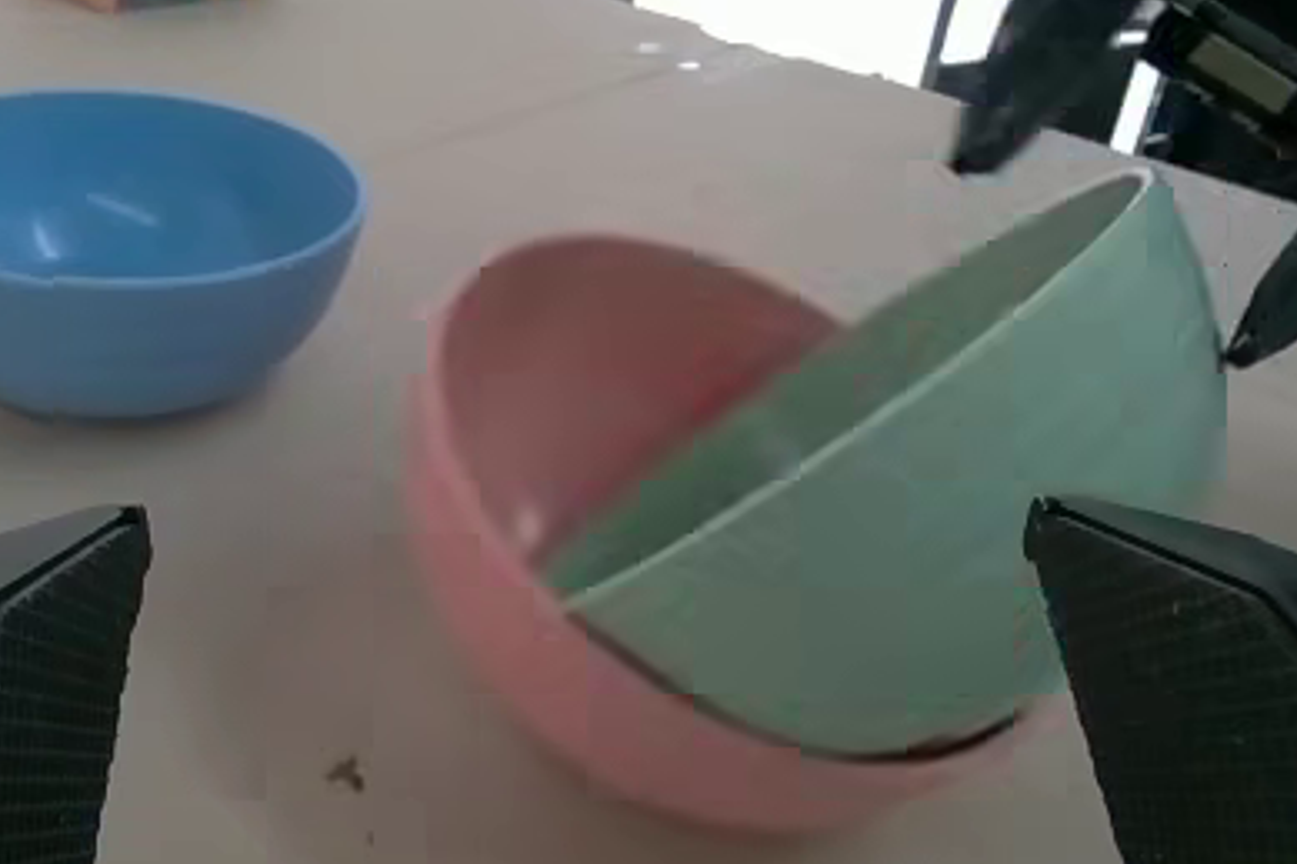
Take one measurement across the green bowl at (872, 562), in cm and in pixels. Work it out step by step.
True size ~ 10.0 cm
Edge pixels: (689, 691), (1212, 323)
Size in the image = sqrt((1212 - 689)**2 + (691 - 323)**2) = 639 px
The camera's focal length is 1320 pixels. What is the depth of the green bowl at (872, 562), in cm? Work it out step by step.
Distance = focal length * true size / size in the image = 1320 * 10.0 / 639 = 20.7 cm
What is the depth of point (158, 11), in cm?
68.9
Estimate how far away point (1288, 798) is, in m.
0.07
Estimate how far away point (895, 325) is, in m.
0.27
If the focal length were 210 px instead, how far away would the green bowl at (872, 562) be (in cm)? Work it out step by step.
Distance = focal length * true size / size in the image = 210 * 10.0 / 639 = 3.3 cm
